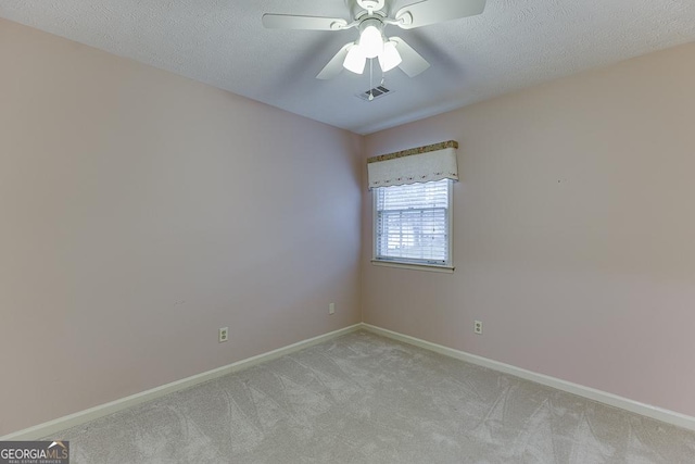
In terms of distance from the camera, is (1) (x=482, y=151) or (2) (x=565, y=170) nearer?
(2) (x=565, y=170)

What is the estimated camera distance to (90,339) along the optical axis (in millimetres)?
2076

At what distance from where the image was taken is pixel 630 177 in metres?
2.20

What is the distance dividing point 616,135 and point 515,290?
136cm

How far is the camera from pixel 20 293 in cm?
185

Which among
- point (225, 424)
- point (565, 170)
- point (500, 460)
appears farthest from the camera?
point (565, 170)

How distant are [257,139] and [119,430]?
2.37 meters

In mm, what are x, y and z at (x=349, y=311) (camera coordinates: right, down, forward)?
(19, 949, 3803)

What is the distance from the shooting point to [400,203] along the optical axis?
11.7 ft

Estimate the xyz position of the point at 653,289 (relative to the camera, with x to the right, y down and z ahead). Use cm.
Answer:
(204, 38, 212)

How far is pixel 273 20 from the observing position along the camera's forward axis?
4.83 feet

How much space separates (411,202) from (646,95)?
1.97 metres

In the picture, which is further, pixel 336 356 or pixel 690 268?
pixel 336 356

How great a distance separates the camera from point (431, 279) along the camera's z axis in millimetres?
3279

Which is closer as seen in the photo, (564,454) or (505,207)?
(564,454)

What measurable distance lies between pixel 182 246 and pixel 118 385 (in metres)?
1.03

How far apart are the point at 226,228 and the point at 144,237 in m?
0.62

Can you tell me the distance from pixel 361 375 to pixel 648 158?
2614 millimetres

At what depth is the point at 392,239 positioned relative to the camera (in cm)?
366

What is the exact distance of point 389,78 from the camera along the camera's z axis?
2.50 meters

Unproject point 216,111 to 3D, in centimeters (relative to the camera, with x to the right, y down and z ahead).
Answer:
(-110, -101, 268)

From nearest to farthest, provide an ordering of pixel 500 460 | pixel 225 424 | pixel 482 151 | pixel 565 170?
1. pixel 500 460
2. pixel 225 424
3. pixel 565 170
4. pixel 482 151

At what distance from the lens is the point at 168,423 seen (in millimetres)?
2020
